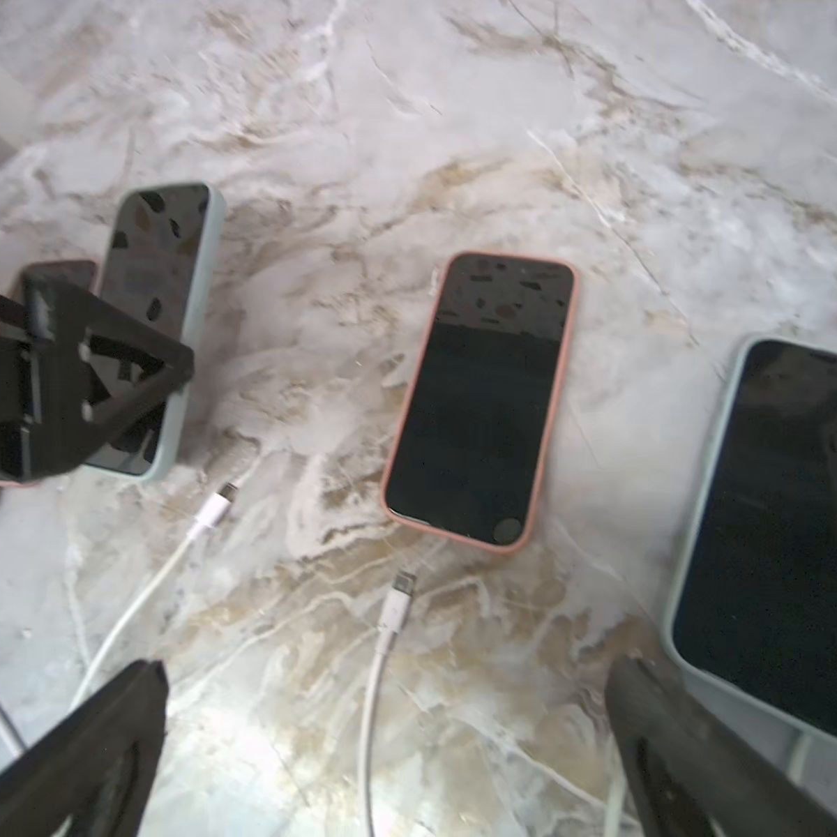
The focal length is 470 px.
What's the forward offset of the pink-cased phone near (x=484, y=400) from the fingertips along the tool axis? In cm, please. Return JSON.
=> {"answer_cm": 15.5}
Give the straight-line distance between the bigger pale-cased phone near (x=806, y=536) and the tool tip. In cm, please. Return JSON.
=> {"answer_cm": 19.3}
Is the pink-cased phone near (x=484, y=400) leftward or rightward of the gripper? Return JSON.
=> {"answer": "right"}
